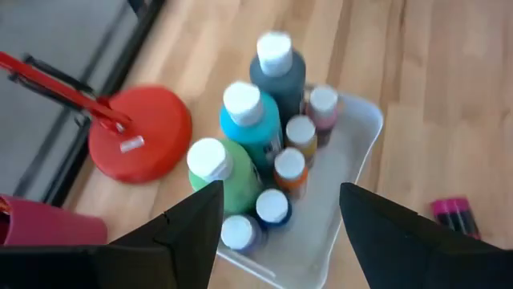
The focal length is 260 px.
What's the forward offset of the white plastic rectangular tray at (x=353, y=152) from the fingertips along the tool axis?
208 millimetres

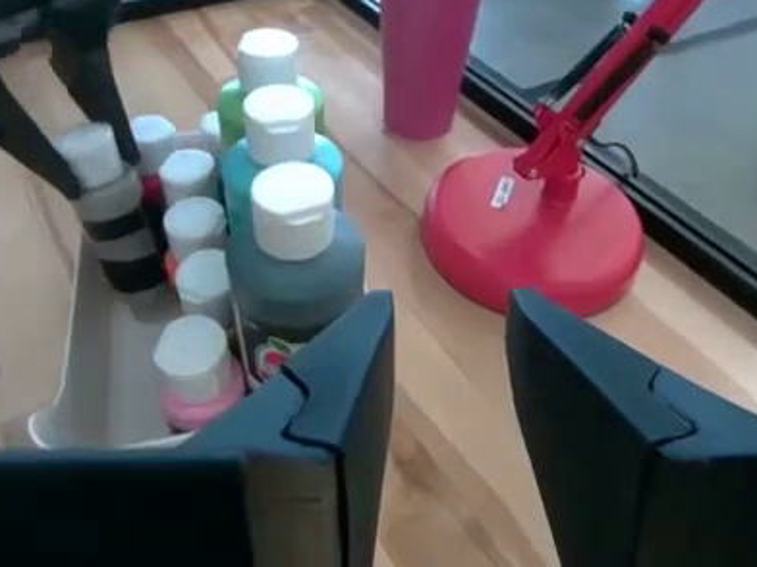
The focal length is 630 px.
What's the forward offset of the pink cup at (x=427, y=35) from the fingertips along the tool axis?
375 millimetres

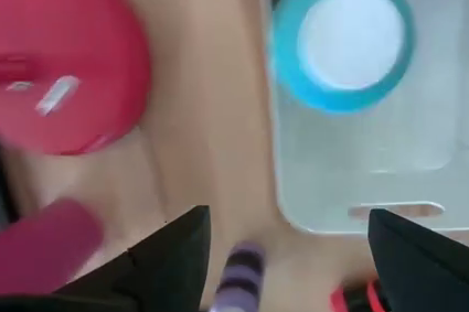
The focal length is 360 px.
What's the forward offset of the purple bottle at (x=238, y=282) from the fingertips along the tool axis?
114 millimetres

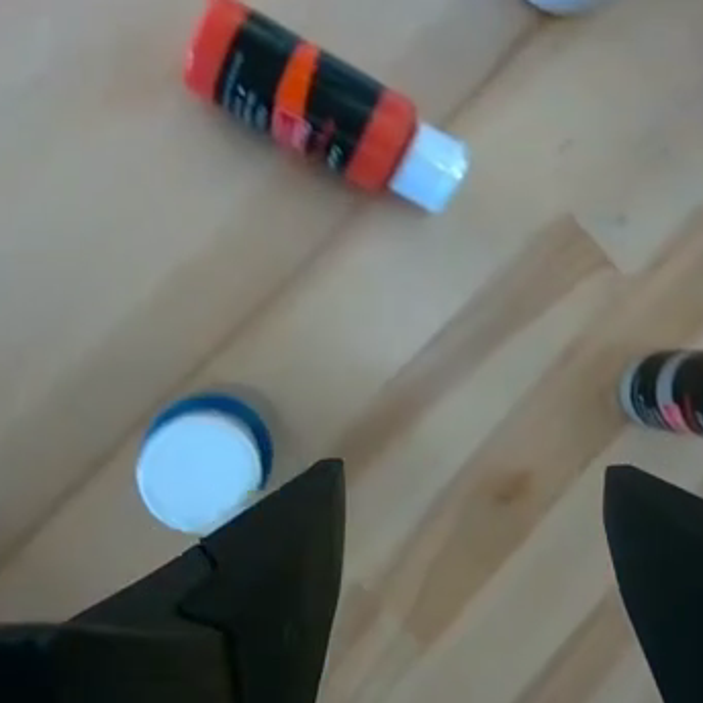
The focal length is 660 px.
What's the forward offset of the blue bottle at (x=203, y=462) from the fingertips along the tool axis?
38 millimetres

